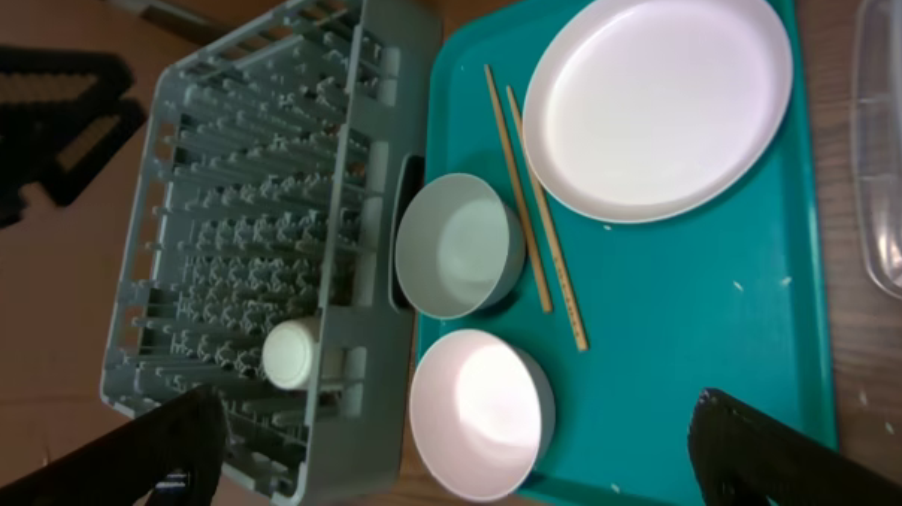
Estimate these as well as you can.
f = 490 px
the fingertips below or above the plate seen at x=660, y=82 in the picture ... Below
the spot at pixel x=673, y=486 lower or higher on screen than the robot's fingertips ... Lower
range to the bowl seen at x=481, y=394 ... 405mm
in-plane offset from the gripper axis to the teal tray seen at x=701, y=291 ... Right by 161mm / down by 95mm
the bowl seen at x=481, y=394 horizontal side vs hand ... Right
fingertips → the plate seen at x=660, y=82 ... 335mm
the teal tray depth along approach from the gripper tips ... 204mm
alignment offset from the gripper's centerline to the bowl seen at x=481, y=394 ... Right by 20mm / down by 219mm
